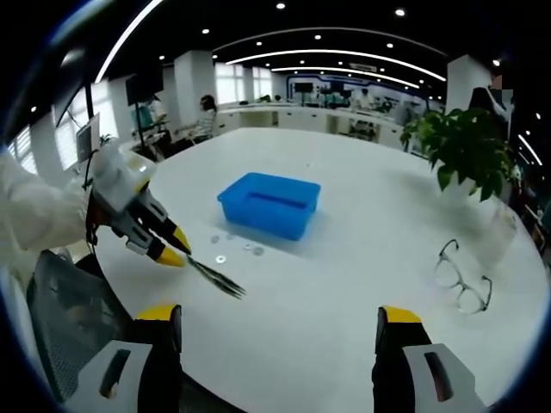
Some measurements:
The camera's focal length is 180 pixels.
- depth from camera for point (182, 174)
Report lengths in cm. Round it.
- The distance between the lens and point (182, 174) is 56 centimeters.
- Need the farther of point (202, 75) and point (359, 195) from the camera.
- Out of point (202, 75) and point (359, 195), the one further from the camera is point (202, 75).
- Check which of point (220, 179) and point (406, 148) is farther from the camera.
- Comparing point (406, 148) and point (220, 179), the more distant object is point (406, 148).
- From this vantage point, how far off is point (336, 146)? Report lengths in cm. Round it.
- The depth of point (336, 146) is 74 centimeters.
- Work out how far point (325, 182) is from the camera's viewpoint. Report lengths in cm. Round it.
- In camera coordinates, point (325, 182) has a depth of 47 centimeters.
